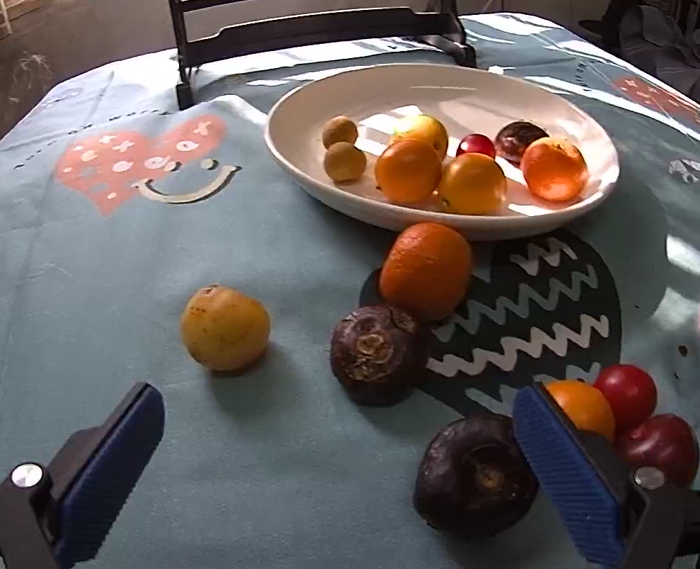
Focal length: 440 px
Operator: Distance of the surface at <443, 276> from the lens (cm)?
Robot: 18.8cm
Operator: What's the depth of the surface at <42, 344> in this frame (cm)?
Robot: 19.2cm
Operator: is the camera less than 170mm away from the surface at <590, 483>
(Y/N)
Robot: Y
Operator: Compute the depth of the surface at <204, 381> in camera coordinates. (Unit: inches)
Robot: 7.3in
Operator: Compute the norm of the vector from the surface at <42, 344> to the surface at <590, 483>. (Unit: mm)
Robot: 246mm
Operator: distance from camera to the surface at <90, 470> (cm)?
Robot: 7.0cm
